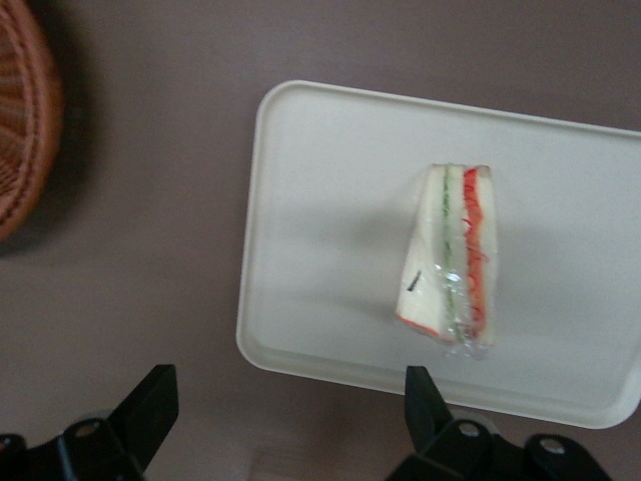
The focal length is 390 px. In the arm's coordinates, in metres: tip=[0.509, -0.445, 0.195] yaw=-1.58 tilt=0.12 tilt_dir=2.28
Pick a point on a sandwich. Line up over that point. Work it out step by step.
Sandwich: pixel (451, 259)
Going straight down, the gripper lands at: (328, 251)
Offset right in the image ≈ 0.096 m
Offset up in the image ≈ 0.010 m (measured parallel to the ground, though from here the point appears below the landing spot)
Image right, in the arm's axes = (cos(yaw), sin(yaw)) = (cos(-1.58), sin(-1.58)) = (-0.009, -1.000)
Image up, in the arm's axes = (-sin(yaw), cos(yaw)) = (1.000, -0.009)
Move = offset right · image right + offset up · image up = 0.096 · (-0.009, -1.000) + 0.010 · (1.000, -0.009) = (0.009, -0.096) m
New position = tip + move = (0.509, -0.445) + (0.009, -0.096) = (0.518, -0.541) m
Distance to move = √(0.009² + (-0.096)²) = 0.096 m
Lined up before the move (within 0.02 m)? 0.096 ≥ 0.02, so no
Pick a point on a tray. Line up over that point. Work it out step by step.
Tray: pixel (321, 241)
Going straight down, the gripper lands at: (328, 251)
Offset right in the image ≈ -0.007 m
Offset up in the image ≈ 0.010 m
Image right, in the arm's axes = (cos(yaw), sin(yaw)) = (cos(-1.58), sin(-1.58)) = (-0.009, -1.000)
Image up, in the arm's axes = (-sin(yaw), cos(yaw)) = (1.000, -0.009)
Move = offset right · image right + offset up · image up = -0.007 · (-0.009, -1.000) + 0.010 · (1.000, -0.009) = (0.010, 0.007) m
New position = tip + move = (0.509, -0.445) + (0.010, 0.007) = (0.519, -0.438) m
Distance to move = √(0.010² + 0.007²) = 0.012 m
Lined up before the move (within 0.02 m)? 0.012 < 0.02, so yes
